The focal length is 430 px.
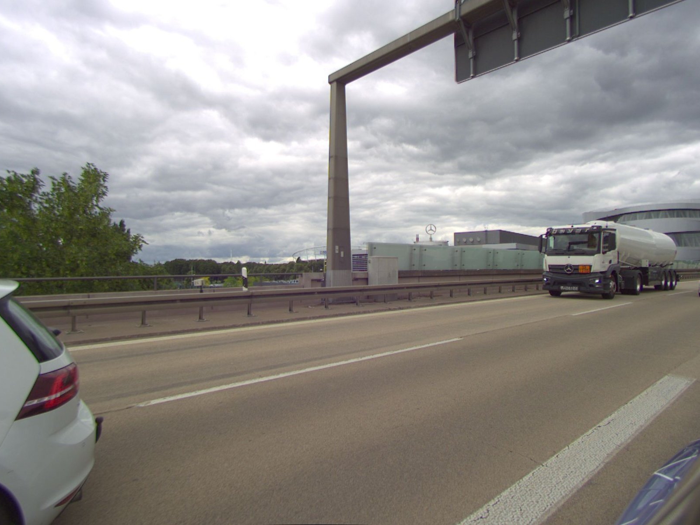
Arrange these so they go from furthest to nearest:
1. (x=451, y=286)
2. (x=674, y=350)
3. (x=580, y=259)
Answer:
(x=580, y=259), (x=451, y=286), (x=674, y=350)

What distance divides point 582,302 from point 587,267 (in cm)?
273

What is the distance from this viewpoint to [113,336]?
25.7 feet

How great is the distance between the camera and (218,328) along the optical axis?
30.0 feet

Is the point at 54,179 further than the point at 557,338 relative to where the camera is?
Yes

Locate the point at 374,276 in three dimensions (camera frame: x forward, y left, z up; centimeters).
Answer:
(1513, -83, -45)

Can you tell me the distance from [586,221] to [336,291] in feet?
40.4

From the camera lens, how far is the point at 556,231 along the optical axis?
19.4m

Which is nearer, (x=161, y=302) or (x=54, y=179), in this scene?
(x=161, y=302)

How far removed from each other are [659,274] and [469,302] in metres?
14.0

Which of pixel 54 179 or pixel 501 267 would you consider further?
pixel 501 267

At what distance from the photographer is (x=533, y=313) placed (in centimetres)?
1249

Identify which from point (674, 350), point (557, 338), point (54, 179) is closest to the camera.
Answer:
point (674, 350)

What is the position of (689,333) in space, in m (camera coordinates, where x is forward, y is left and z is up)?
(9.44, -6.93, -1.39)

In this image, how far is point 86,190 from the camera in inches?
389

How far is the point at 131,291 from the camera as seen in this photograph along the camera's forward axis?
382 inches

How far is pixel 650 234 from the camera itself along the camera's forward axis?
907 inches

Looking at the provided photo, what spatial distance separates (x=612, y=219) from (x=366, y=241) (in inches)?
486

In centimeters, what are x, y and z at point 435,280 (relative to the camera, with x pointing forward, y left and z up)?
(1834, -354, -72)

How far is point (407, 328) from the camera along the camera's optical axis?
9534mm

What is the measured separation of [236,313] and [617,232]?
15367 millimetres

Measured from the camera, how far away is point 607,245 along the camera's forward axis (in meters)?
19.0

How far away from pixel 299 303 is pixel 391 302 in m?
3.07
